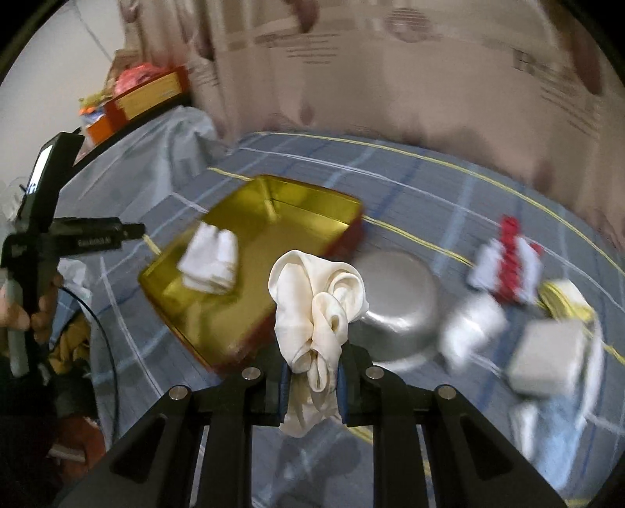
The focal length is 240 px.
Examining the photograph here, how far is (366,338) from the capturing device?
0.19 metres

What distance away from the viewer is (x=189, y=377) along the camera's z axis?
0.658ft

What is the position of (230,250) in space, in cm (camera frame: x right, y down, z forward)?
(-9.6, -1.7, 27.4)

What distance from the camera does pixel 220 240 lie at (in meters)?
0.28

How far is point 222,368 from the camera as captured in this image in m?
0.16

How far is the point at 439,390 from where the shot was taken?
6.2cm

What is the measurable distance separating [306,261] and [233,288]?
0.18 meters

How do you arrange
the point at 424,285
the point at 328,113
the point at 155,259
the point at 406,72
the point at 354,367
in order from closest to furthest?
the point at 354,367 < the point at 424,285 < the point at 155,259 < the point at 406,72 < the point at 328,113

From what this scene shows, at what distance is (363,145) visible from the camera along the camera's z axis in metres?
0.46

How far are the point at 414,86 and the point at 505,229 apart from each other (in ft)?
1.04

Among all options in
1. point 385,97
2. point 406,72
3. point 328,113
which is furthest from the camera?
point 328,113

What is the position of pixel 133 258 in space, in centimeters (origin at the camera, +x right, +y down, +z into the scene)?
(-31.0, -1.1, 33.6)

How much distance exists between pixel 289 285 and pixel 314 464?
152 millimetres

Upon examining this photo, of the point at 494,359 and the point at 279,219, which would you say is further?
the point at 279,219

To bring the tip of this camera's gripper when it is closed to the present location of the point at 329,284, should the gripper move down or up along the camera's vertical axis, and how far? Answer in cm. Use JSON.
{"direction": "up", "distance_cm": 2.8}

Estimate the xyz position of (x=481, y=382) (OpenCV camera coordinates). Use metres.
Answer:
(0.155, 0.107, 0.158)

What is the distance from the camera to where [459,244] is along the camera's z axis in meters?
0.27

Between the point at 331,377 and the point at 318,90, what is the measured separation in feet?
1.93

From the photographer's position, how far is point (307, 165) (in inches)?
17.11

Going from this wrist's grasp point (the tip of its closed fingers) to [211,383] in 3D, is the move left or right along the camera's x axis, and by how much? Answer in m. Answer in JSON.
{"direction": "left", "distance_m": 0.096}

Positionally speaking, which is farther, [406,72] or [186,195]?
[186,195]

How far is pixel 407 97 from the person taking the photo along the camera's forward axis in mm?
354

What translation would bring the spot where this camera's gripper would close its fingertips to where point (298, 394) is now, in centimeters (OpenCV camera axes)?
(-0.6, 1.7, -3.9)

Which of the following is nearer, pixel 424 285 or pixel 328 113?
pixel 424 285

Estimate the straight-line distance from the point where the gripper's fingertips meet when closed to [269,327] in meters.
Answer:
0.07

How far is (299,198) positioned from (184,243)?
0.17 m

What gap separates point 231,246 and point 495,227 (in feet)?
1.21
